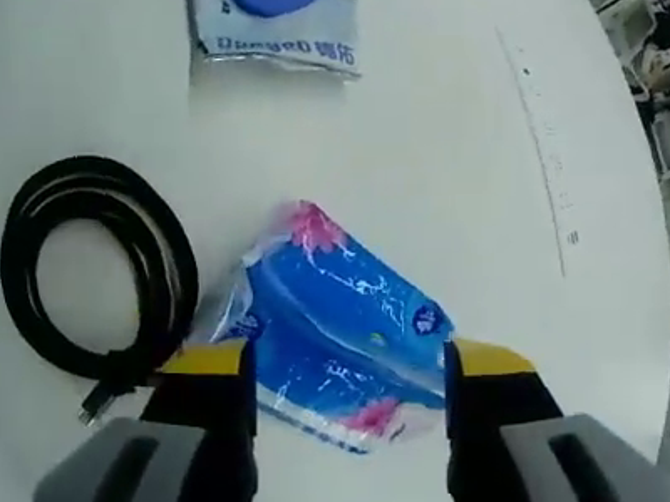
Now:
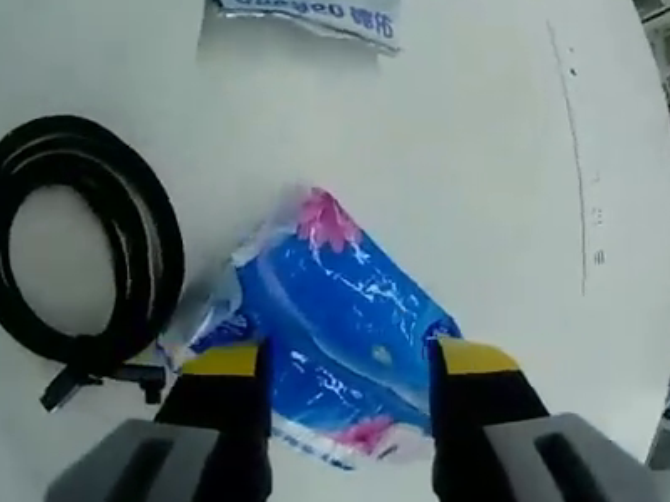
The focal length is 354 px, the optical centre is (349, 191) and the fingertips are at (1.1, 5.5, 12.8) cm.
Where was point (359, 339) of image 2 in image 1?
[357, 328]
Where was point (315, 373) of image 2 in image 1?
[323, 362]
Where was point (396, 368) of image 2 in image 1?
[390, 350]
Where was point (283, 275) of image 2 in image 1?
[284, 276]
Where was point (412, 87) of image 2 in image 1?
[376, 106]
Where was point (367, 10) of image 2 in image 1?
[330, 43]
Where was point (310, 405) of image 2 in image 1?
[321, 392]
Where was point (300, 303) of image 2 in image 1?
[302, 299]
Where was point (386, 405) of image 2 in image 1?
[388, 386]
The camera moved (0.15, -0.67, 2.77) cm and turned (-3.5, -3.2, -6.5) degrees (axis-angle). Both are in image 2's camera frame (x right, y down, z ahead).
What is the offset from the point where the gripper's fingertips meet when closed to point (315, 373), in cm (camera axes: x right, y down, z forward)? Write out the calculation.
In image 1: (323, 362)
Lens distortion: too large to triangulate
Depth by eye: about 13.8 cm
Right of the camera: about -1.5 cm
Down from the camera: about 7.9 cm
From the fingertips = (right, down, depth) - fingertips = (-1.5, 7.9, 13.8) - (1.1, 5.5, 12.8) = (-2.6, 2.4, 1.0) cm
If I closed now, would that point be between the fingertips? no
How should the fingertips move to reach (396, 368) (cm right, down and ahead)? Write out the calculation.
In image 1: (390, 350)
Lens distortion: too large to triangulate
Depth by eye: about 14.6 cm
Right of the camera: about 2.1 cm
Down from the camera: about 8.1 cm
From the fingertips = (right, down, depth) - fingertips = (2.1, 8.1, 14.6) - (1.1, 5.5, 12.8) = (1.0, 2.6, 1.8) cm
If I closed now, would that point be between the fingertips? no
